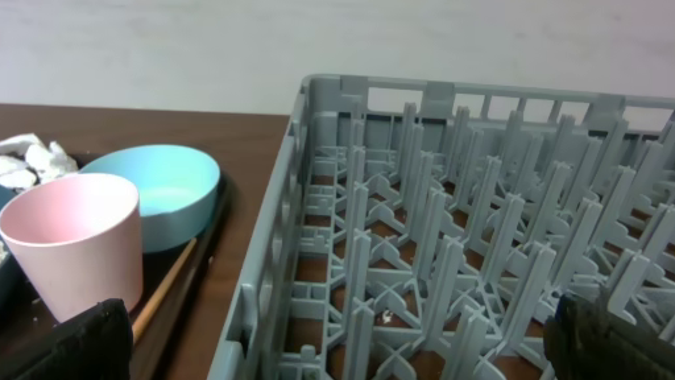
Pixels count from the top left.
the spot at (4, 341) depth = 27cm.
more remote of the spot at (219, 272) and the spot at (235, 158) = The spot at (235, 158).
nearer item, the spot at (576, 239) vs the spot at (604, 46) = The spot at (576, 239).
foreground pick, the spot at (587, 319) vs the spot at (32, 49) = The spot at (587, 319).
